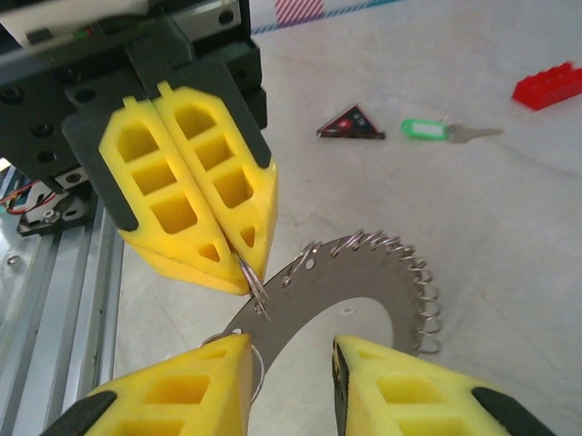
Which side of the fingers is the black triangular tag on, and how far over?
0.066 meters right
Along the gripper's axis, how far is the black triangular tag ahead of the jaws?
Approx. 0.313 meters
